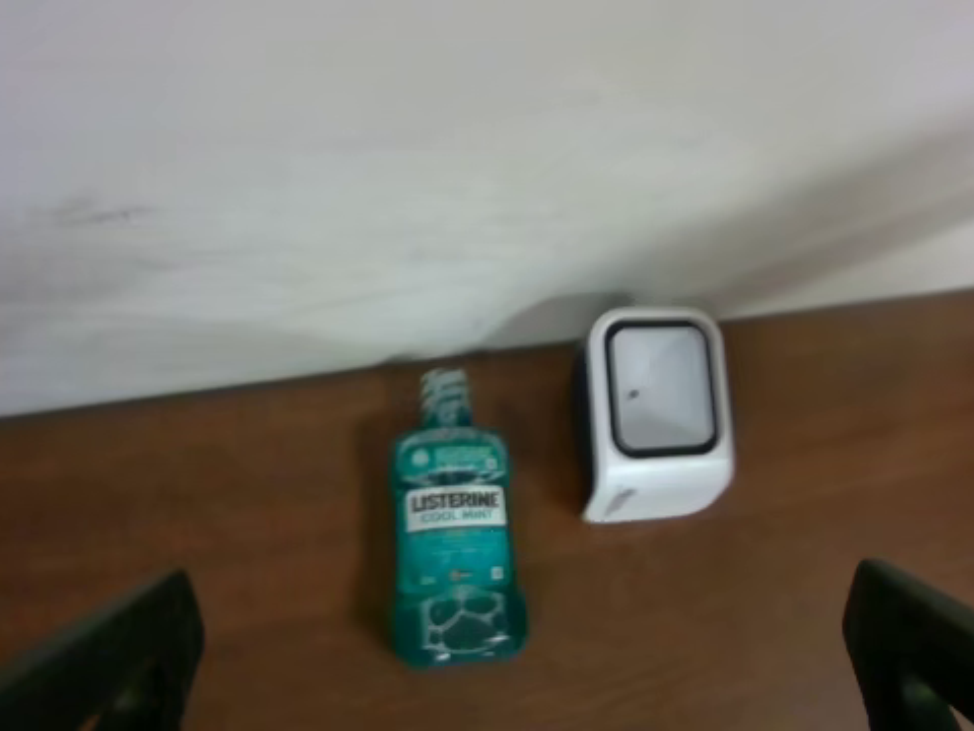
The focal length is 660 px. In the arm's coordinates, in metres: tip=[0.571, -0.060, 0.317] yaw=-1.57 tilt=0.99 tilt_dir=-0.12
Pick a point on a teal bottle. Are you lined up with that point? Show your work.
Teal bottle: at (453, 545)
Where the gripper would land if it went straight down: (413, 704)
Offset right in the picture: about 0.013 m
Offset up in the picture: about 0.081 m
Picture right, in the arm's axes = (cos(yaw), sin(yaw)) = (cos(-1.57), sin(-1.57)) = (0.001, -1.000)
Picture up, in the arm's axes = (-sin(yaw), cos(yaw)) = (1.000, 0.001)
Move = offset right * picture right + offset up * picture up = 0.013 * (0.001, -1.000) + 0.081 * (1.000, 0.001) = (0.081, -0.013) m
Target = tip + move = (0.571, -0.060) + (0.081, -0.013) = (0.652, -0.073) m
Length of the move = sqrt(0.081^2 + (-0.013)^2) = 0.082 m
Lined up (within 0.02 m)? 0.082 >= 0.02, so no
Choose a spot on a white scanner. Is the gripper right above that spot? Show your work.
White scanner: at (658, 413)
Where the gripper would land if it went straight down: (413, 704)
Offset right in the picture: about 0.132 m
Offset up in the picture: about 0.161 m
Picture right, in the arm's axes = (cos(yaw), sin(yaw)) = (cos(-1.57), sin(-1.57)) = (0.001, -1.000)
Picture up, in the arm's axes = (-sin(yaw), cos(yaw)) = (1.000, 0.001)
Move = offset right * picture right + offset up * picture up = 0.132 * (0.001, -1.000) + 0.161 * (1.000, 0.001) = (0.161, -0.132) m
Target = tip + move = (0.571, -0.060) + (0.161, -0.132) = (0.732, -0.192) m
Length of the move = sqrt(0.161^2 + (-0.132)^2) = 0.208 m
Lined up (within 0.02 m)? 0.208 >= 0.02, so no
